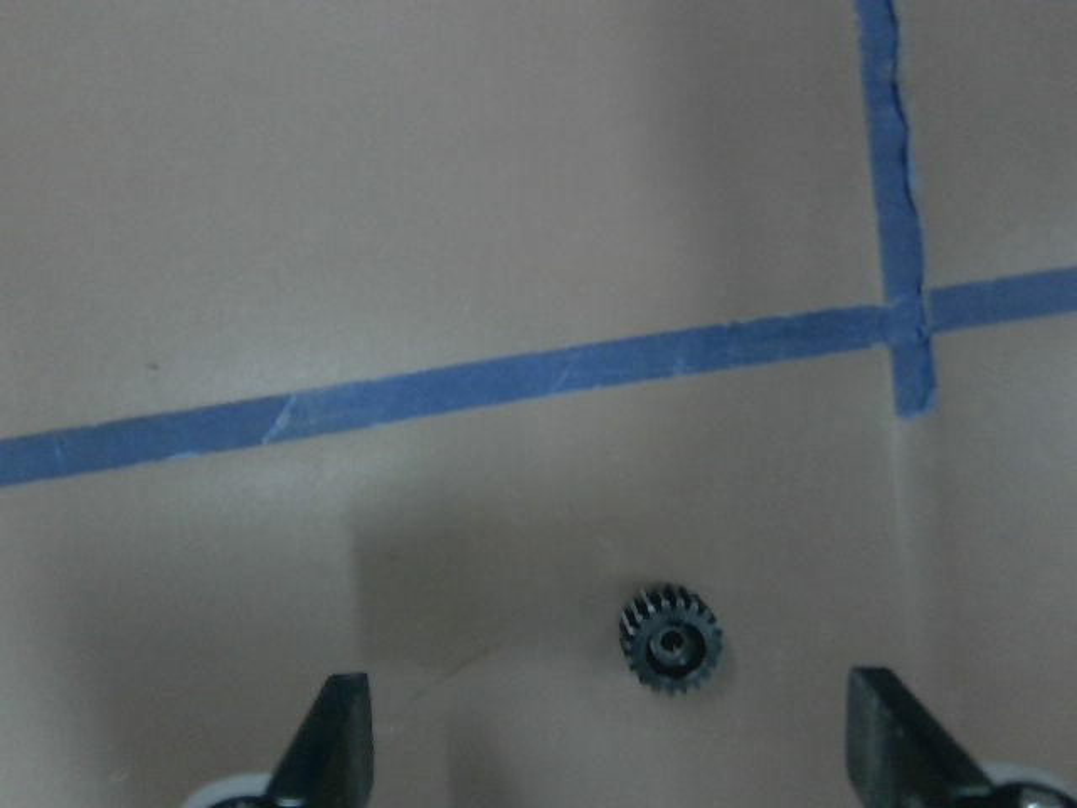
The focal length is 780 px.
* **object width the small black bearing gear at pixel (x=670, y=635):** 0.02 m
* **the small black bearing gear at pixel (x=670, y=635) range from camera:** 0.18 m
